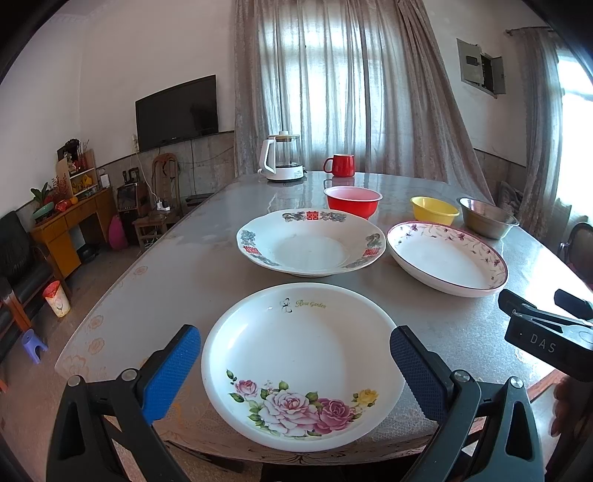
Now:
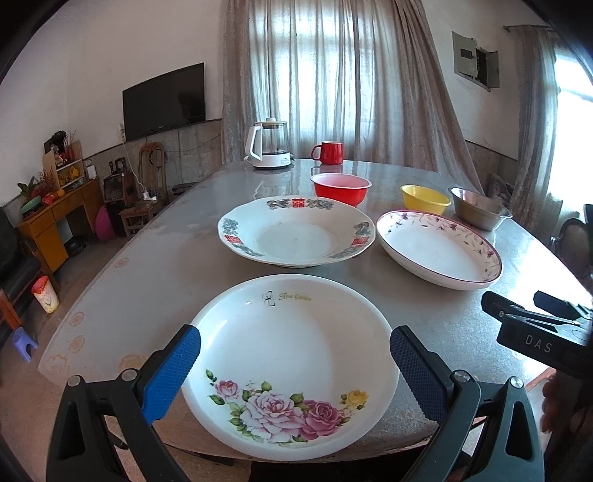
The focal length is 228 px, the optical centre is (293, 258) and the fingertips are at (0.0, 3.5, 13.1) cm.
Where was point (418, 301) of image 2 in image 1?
[425, 308]
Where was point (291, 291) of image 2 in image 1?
[306, 298]
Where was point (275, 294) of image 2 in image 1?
[292, 301]
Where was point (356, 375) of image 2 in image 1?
[366, 375]
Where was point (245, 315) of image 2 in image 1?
[264, 321]
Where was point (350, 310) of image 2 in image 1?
[361, 315]
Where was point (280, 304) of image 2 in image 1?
[296, 311]
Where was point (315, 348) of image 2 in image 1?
[328, 351]
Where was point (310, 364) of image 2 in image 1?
[324, 366]
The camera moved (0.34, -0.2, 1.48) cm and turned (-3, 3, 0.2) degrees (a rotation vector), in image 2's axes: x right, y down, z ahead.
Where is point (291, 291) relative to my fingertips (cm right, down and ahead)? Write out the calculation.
In image 1: (306, 298)
Lens distortion: small
With the camera's turn undone = (306, 298) rotated by (3, -3, -0.2) degrees = (294, 286)
Disparity in y = 286 - 291 = -5 px, too small to triangulate
Depth ≈ 19.6 cm
Right of the camera = (x - centre x) · depth / focal length = (291 - 293) · 19.6 / 228 = -0.2 cm
Down from the camera = (y - centre y) · depth / focal length = (291 - 258) · 19.6 / 228 = 2.8 cm
From the fingertips = (right, down, depth) - fingertips = (-0.2, 2.8, 19.6) - (0.0, 3.5, 13.1) = (-0.2, -0.7, 6.5) cm
Is that point where the fingertips would close? no
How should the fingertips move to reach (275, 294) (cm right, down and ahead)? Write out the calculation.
In image 1: (292, 301)
Lens distortion: small
With the camera's turn undone = (292, 301) rotated by (3, -3, -0.2) degrees = (280, 289)
Disparity in x = 280 - 275 = 5 px, too small to triangulate
Depth ≈ 19.5 cm
Right of the camera = (x - centre x) · depth / focal length = (275 - 293) · 19.5 / 228 = -1.5 cm
Down from the camera = (y - centre y) · depth / focal length = (294 - 258) · 19.5 / 228 = 3.1 cm
From the fingertips = (right, down, depth) - fingertips = (-1.5, 3.1, 19.5) - (0.0, 3.5, 13.1) = (-1.5, -0.4, 6.4) cm
Is that point where the fingertips would close? no
